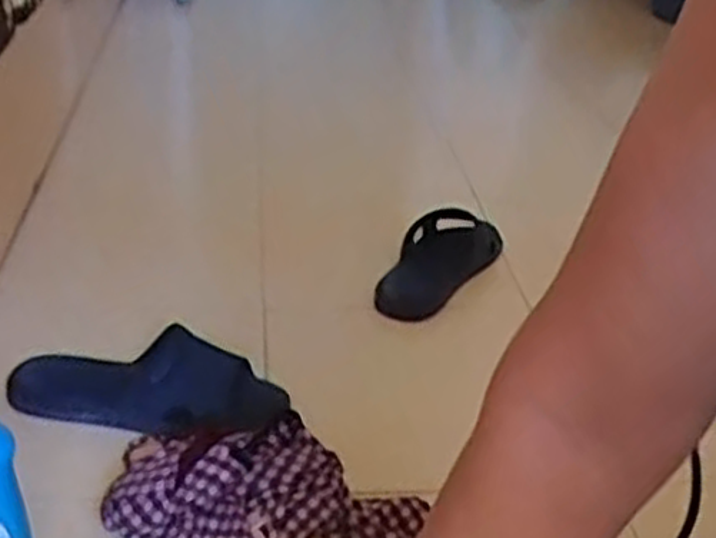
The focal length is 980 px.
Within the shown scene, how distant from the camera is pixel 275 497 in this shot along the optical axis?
731mm

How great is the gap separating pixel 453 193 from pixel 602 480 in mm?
2279

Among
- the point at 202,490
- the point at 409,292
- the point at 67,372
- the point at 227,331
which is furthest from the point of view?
the point at 227,331

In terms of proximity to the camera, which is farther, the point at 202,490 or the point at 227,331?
the point at 227,331

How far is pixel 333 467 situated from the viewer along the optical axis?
76.6 centimetres

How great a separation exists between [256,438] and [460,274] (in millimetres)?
435

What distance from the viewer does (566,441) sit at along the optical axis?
369 mm

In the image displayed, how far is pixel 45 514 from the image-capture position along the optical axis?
2.582ft

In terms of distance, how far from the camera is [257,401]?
890 mm

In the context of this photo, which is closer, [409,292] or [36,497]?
[36,497]

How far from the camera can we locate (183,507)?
28.40 inches

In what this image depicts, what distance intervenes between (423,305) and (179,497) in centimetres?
41.2

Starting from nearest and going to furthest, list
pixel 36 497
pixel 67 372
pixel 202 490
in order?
1. pixel 202 490
2. pixel 36 497
3. pixel 67 372

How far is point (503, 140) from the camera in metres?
2.344

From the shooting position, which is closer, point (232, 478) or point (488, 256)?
point (232, 478)

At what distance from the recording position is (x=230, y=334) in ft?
7.508

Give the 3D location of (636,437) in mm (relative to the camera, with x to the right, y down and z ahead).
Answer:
(104, 63, 362)

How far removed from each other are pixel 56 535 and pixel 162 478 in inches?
4.61

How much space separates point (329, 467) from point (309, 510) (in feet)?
0.163

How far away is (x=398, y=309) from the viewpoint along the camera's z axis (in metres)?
1.055

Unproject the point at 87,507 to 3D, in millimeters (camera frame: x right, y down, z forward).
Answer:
(-220, 194, 800)

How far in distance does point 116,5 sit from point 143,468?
1.512 metres

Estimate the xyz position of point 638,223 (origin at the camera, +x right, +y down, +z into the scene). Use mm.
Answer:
(96, -15, 332)
